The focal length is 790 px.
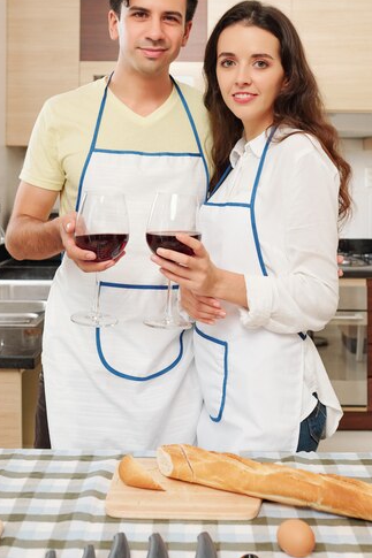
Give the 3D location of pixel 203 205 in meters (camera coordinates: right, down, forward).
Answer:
(0.04, -0.15, 1.67)

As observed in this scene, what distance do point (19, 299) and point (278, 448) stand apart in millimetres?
1912

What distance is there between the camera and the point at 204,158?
1.72m

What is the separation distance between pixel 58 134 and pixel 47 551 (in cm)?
99

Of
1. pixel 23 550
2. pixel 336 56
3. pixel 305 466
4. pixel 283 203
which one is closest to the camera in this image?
pixel 23 550

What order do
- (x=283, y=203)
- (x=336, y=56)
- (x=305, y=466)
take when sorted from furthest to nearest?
(x=336, y=56) → (x=283, y=203) → (x=305, y=466)

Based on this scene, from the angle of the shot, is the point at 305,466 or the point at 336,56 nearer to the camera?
the point at 305,466

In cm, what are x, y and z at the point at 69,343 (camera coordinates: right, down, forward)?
(-25, 14, 169)

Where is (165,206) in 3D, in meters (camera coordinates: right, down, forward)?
(-0.03, -0.11, 1.19)

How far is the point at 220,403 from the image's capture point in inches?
62.3

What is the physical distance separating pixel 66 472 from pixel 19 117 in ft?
10.9

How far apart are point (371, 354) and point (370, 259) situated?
62 cm

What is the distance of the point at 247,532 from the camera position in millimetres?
991

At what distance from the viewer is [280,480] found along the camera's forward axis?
1.04m

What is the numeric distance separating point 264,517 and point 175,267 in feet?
1.39

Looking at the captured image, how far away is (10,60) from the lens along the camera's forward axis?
4202 millimetres

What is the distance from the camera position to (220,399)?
5.18ft

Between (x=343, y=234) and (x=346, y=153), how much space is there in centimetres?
47

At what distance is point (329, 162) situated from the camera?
151 cm

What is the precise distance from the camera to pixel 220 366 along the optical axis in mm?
1568

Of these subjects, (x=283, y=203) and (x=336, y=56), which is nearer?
(x=283, y=203)

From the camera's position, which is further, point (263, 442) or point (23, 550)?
point (263, 442)

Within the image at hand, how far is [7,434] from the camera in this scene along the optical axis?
6.98 ft
